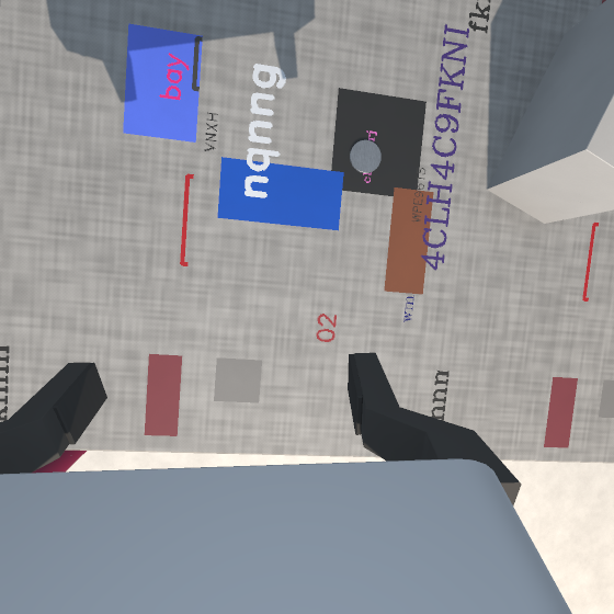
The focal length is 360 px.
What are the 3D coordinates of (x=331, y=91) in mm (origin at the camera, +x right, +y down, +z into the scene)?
(18, -158, 265)

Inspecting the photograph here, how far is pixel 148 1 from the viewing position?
24.6cm

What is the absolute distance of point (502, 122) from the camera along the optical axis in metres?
0.28

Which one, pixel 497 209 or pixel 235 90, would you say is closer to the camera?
pixel 235 90

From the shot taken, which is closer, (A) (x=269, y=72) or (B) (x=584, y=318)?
(A) (x=269, y=72)

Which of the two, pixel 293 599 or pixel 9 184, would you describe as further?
pixel 9 184

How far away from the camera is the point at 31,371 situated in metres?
0.25

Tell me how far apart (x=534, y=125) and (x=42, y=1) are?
13.65 inches

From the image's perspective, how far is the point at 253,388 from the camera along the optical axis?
274 mm

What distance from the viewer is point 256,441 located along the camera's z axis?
0.911ft

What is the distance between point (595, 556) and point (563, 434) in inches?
50.62

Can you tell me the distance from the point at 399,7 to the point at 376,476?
0.33 metres

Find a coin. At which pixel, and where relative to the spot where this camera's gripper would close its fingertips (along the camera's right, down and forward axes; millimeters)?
(365,156), offset (75, -139, 132)

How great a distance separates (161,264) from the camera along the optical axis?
0.26 m

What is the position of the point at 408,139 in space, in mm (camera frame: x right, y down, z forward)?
(77, -127, 275)

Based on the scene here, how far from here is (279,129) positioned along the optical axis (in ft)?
0.86

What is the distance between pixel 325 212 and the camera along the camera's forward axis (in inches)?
10.67

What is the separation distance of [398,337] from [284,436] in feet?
0.39
